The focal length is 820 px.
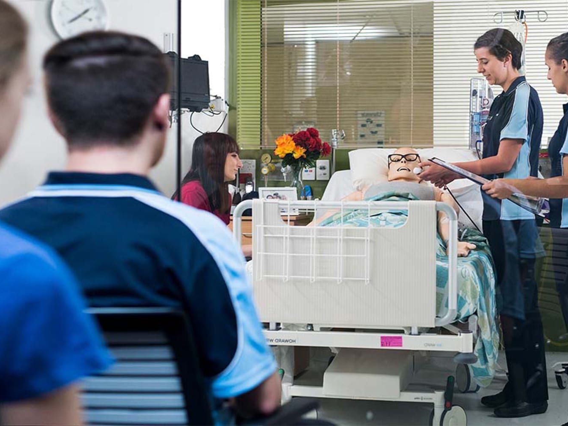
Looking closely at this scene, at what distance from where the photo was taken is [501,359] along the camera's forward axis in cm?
298

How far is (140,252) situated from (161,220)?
0.21 feet

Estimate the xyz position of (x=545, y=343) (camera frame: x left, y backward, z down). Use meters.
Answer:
(-0.91, -2.90, 0.45)

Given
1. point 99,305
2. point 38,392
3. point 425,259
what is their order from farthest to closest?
1. point 425,259
2. point 99,305
3. point 38,392

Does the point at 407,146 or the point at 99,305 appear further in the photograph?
the point at 407,146

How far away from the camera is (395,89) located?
114 inches

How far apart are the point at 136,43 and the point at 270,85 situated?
1716 millimetres

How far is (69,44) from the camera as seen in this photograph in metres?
1.25

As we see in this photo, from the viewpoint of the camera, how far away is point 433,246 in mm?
2793

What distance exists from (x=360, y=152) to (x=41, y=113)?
123 cm

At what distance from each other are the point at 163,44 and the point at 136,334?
201 centimetres

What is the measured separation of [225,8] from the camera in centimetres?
296

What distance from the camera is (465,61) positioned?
2818mm

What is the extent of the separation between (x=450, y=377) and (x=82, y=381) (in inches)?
90.2

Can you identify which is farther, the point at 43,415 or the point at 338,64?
the point at 338,64

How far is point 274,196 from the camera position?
9.82 ft

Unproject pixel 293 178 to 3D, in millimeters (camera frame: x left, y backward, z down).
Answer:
(-34, -2991, -126)

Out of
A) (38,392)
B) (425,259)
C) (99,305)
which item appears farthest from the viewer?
(425,259)

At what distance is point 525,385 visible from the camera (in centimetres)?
298

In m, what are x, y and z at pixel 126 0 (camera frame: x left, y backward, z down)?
(0.51, -2.62, -0.68)

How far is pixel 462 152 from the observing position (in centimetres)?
284

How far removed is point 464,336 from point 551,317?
12.5 inches

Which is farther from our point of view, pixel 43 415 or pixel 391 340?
pixel 391 340
